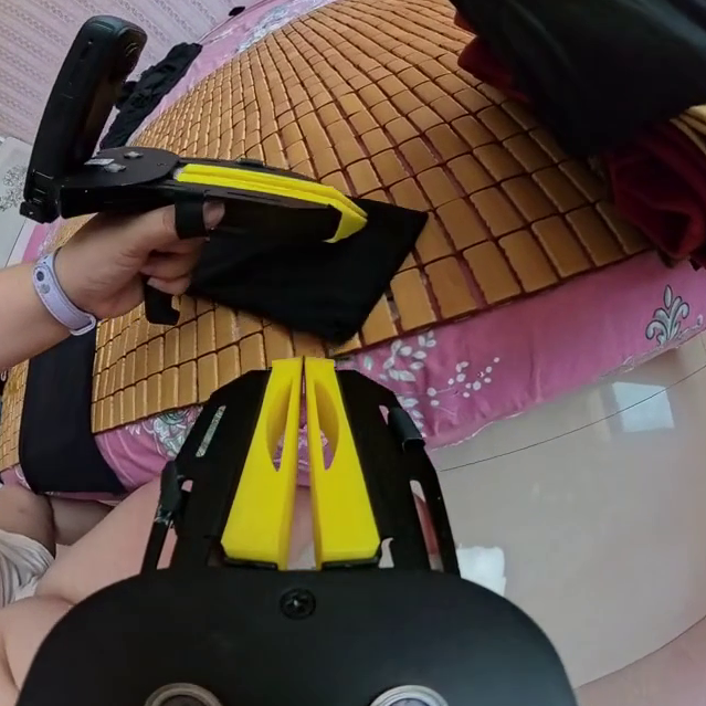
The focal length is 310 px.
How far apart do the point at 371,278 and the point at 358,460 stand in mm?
165

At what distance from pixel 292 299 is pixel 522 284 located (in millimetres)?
165

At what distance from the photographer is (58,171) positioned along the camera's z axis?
103mm

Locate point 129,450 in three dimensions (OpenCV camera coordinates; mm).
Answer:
(-261, 117, 295)

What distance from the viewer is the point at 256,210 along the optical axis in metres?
0.152

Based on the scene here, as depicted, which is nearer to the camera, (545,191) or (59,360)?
(545,191)

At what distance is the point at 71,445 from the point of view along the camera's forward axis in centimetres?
33.0

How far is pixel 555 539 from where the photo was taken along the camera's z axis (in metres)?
0.559

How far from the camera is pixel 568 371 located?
0.193 meters

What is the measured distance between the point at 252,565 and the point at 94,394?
434mm

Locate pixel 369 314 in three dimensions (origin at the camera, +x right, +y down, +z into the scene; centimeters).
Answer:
(1.2, -2.7, 21.5)

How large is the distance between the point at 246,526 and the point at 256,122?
481 mm

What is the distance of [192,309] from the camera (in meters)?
0.290

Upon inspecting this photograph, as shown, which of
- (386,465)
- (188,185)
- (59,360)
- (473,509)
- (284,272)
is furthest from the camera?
(473,509)

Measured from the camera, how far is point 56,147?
93 millimetres

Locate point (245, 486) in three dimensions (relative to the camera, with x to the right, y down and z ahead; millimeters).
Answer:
(-24, 32, 66)

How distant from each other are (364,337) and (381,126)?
22.1cm

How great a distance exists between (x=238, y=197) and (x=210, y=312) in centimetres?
16.1

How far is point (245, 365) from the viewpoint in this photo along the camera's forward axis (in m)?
0.246

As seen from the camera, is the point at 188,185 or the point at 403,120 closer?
the point at 188,185

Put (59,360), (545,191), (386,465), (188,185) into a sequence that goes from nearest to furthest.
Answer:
(386,465) → (188,185) → (545,191) → (59,360)

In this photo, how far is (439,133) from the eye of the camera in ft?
0.770

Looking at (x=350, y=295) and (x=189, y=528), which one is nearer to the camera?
(x=189, y=528)
